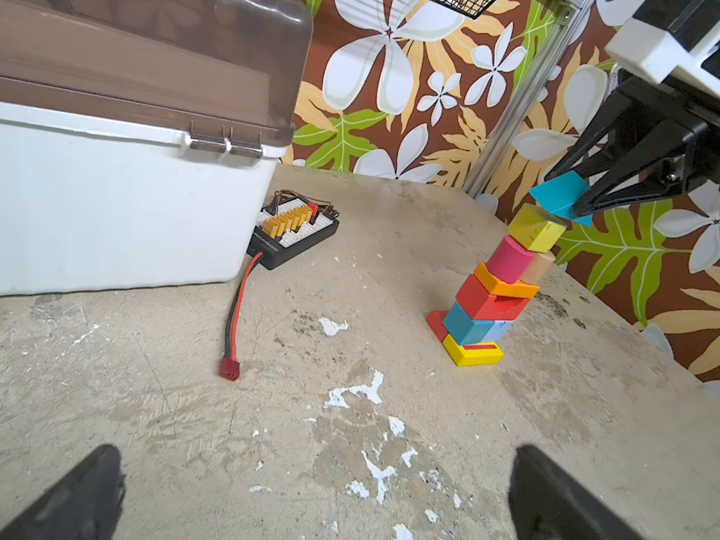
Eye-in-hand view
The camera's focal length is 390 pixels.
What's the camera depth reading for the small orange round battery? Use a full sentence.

This photo doesn't show any small orange round battery.

How far is it from the point at <404, 360> over to the pink cylinder at <510, 259>? Use a full sentence.

A string stretched from the point at <404, 360> to the pink cylinder at <510, 259> would measure 126 mm.

Could you check which is nearer to the camera, the yellow cube at <536, 230> or the point at <543, 44>? Use a full sentence.

Weighing the yellow cube at <536, 230> against the point at <543, 44> for camera distance, the nearer is the yellow cube at <536, 230>.

What's the difference between how far the point at <358, 112> is and how far the point at <530, 398> is from the camera? Use a full sentence.

From the viewpoint, the point at <358, 112> is farther than the point at <530, 398> by approximately 260 mm.

